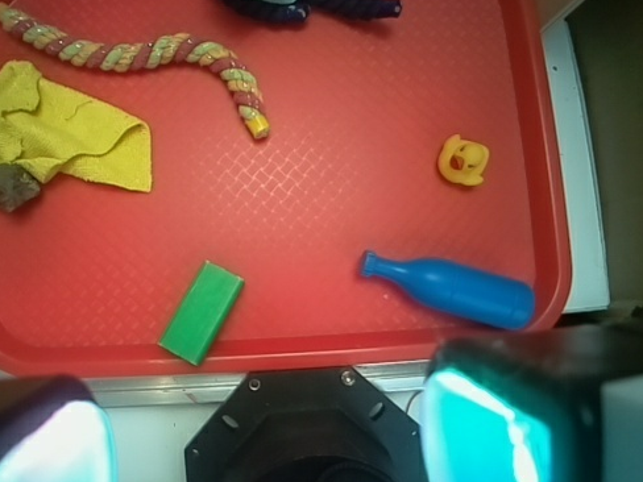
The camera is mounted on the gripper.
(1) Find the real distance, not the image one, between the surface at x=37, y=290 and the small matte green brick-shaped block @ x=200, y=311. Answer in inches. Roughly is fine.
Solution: 5 in.
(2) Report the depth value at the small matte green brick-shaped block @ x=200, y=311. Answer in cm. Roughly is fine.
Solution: 27 cm.
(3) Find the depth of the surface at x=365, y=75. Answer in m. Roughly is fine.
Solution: 0.32 m.
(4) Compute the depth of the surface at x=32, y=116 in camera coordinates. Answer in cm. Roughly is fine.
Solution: 28 cm.
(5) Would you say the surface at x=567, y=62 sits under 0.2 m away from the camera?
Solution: No.
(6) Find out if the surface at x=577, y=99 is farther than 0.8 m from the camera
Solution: No.
